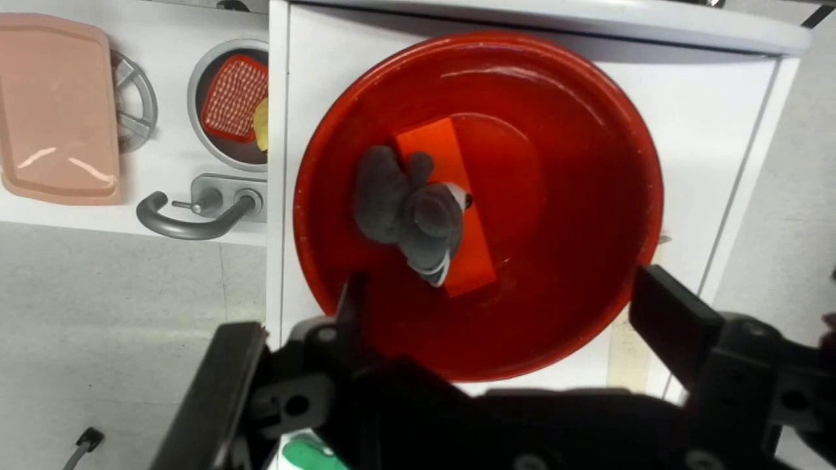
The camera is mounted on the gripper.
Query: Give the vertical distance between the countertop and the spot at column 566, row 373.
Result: Its height is 0.0 inches.
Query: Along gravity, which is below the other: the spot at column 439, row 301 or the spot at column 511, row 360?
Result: It's the spot at column 439, row 301.
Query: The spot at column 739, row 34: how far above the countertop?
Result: It's 1.5 inches up.
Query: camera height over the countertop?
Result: It's 9.9 inches up.
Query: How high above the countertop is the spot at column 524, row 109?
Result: Its height is 0.6 inches.
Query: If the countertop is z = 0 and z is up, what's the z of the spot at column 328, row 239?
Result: It's 1.5 inches up.
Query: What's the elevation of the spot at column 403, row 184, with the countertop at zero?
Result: It's 1.3 inches up.
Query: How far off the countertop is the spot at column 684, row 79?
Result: It's 0.0 inches up.
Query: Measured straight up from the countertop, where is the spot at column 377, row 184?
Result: It's 1.2 inches up.
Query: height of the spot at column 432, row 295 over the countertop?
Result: Its height is 0.7 inches.
